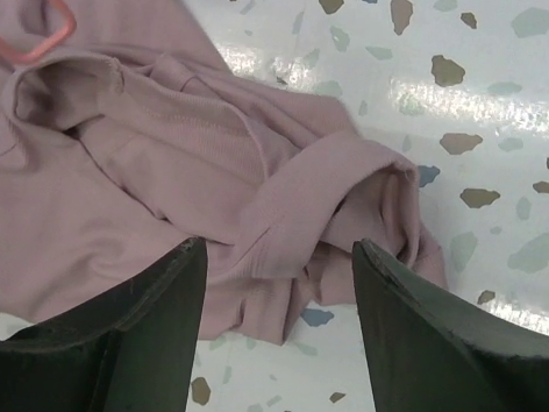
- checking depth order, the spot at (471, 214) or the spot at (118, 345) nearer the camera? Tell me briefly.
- the spot at (118, 345)
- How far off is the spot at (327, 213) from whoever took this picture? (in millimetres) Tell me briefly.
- 207 millimetres or so.
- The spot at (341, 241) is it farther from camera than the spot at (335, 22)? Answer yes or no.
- no
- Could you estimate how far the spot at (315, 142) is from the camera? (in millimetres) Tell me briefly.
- The depth is 234 millimetres.
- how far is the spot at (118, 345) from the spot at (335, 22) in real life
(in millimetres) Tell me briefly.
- Somewhere around 232 millimetres.
